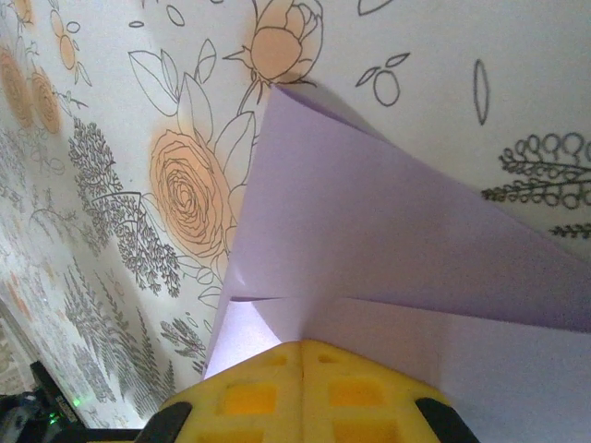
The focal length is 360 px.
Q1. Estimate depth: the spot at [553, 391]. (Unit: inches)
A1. 2.2

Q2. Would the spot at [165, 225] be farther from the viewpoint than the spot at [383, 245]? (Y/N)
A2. Y

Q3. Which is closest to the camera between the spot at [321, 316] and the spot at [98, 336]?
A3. spot at [321, 316]

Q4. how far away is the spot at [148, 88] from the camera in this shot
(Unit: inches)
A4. 4.1

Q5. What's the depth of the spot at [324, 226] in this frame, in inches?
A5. 3.0

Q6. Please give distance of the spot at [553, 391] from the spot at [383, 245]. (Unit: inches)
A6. 1.4

